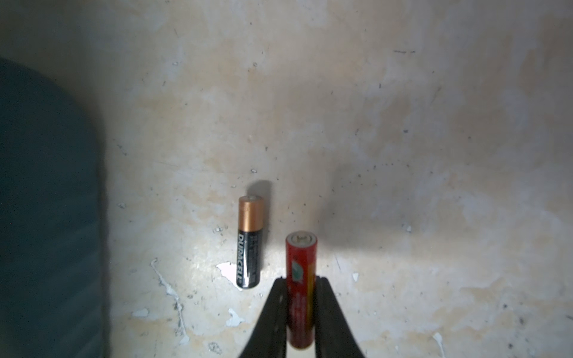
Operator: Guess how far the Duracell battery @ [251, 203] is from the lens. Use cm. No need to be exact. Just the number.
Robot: 11
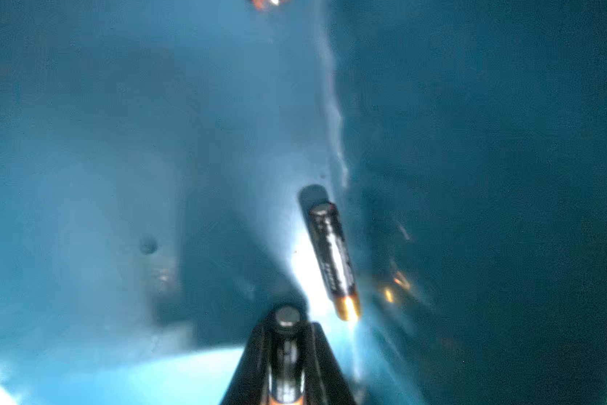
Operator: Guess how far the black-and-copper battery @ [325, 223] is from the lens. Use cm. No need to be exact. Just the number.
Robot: 8
